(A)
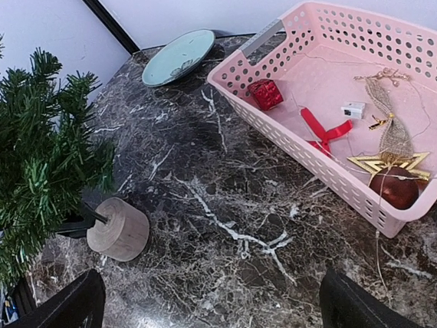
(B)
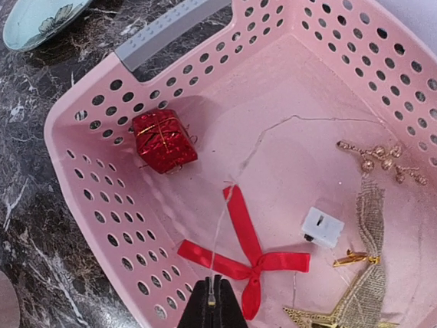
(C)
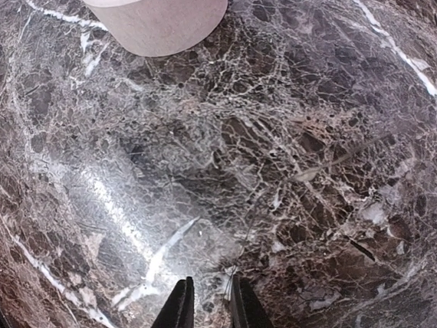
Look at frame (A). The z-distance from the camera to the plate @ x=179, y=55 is 59 cm.
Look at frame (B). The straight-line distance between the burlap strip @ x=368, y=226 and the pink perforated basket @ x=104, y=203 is 17 cm.
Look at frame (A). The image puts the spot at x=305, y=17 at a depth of 34 cm.
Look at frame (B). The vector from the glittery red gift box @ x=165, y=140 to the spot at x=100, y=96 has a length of 5 cm.
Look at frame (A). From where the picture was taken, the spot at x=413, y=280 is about 17 cm away.
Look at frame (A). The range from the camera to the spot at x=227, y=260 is 27 cm.
